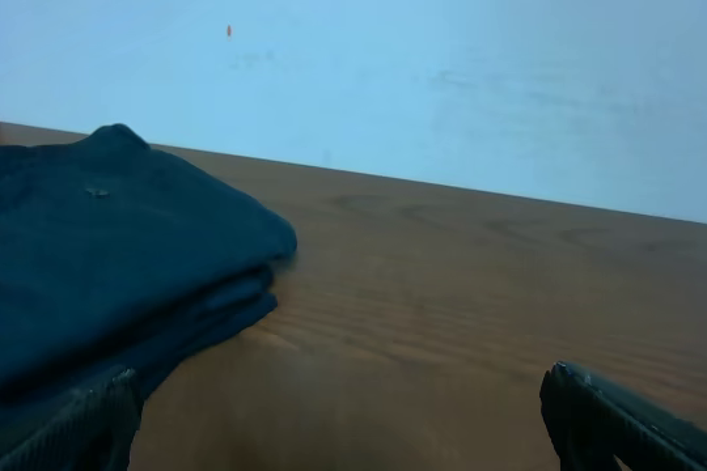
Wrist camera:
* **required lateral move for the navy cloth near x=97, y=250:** left
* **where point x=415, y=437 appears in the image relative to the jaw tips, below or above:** below
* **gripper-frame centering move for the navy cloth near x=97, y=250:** 6.0 inches left / 2.1 inches down
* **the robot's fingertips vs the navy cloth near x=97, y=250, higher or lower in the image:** lower
